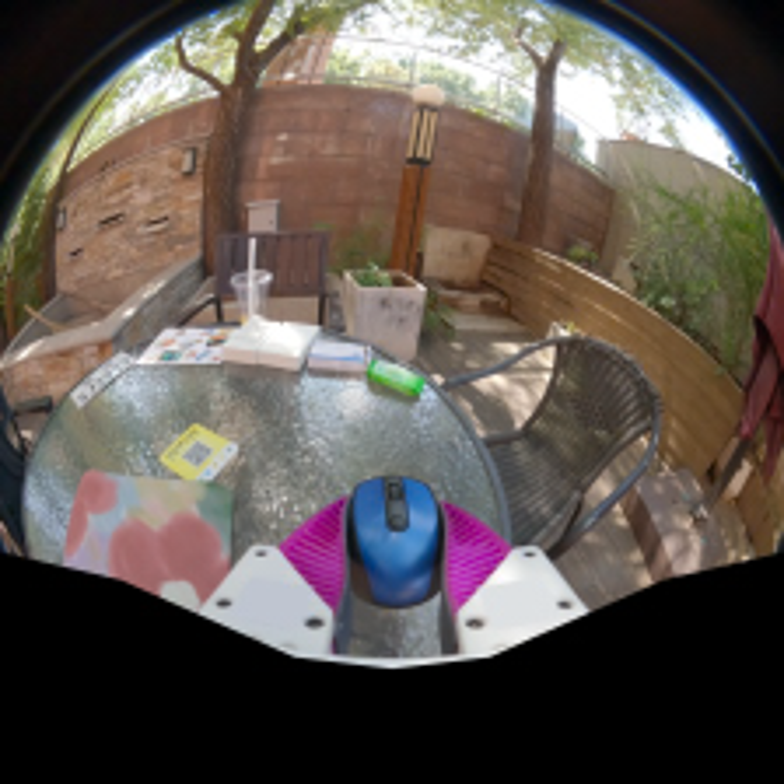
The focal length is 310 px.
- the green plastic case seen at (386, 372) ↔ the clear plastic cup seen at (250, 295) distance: 32 cm
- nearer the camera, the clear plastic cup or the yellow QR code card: the yellow QR code card
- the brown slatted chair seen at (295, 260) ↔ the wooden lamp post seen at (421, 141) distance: 143 cm
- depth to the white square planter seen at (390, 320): 177 cm
